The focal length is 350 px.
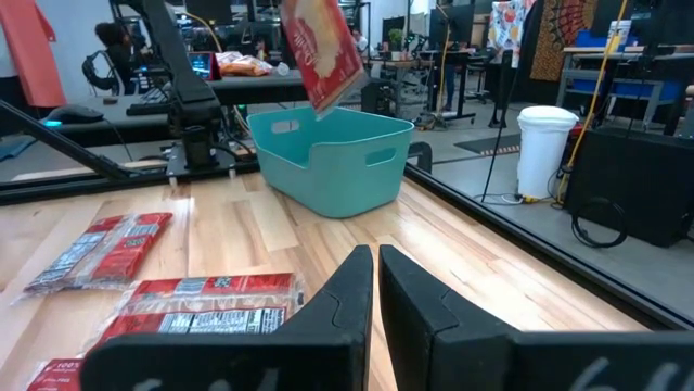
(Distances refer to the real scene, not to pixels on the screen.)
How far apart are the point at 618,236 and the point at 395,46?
2994 mm

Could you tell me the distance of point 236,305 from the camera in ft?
1.09

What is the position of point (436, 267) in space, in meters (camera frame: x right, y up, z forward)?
(0.106, -0.082, 0.409)

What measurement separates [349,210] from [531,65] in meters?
5.16

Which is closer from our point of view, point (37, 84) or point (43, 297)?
point (43, 297)

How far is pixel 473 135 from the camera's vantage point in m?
4.11

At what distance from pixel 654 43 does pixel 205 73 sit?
262.2 centimetres

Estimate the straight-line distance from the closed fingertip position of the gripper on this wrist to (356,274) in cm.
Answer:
2.7

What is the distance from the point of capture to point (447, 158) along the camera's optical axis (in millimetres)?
3377

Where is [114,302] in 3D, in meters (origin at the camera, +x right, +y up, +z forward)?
(-0.237, -0.109, 0.360)

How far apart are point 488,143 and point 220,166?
3598mm

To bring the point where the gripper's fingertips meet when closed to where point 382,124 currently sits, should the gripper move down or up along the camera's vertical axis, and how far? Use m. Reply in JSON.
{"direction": "up", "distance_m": 0.144}

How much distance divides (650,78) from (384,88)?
242.3 centimetres

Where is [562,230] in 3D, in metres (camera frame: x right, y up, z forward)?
(1.300, -0.206, 2.101)

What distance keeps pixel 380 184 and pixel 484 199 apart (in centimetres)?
218.2

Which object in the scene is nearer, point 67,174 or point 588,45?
point 67,174

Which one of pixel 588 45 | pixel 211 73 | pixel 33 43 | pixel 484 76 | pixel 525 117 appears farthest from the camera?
pixel 484 76

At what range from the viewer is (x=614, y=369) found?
0.04 meters

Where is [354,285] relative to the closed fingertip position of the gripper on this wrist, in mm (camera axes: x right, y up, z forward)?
(-9, -1, -33)

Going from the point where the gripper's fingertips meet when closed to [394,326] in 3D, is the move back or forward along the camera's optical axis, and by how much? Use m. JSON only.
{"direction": "back", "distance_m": 0.026}

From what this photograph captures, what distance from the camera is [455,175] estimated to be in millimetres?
2944

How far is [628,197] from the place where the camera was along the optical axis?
1961 millimetres

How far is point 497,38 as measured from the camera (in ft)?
13.32

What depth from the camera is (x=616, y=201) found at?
2007 millimetres

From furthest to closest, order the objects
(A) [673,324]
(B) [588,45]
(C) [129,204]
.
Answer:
1. (B) [588,45]
2. (C) [129,204]
3. (A) [673,324]

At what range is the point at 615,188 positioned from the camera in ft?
6.54

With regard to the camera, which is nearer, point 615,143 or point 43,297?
point 43,297
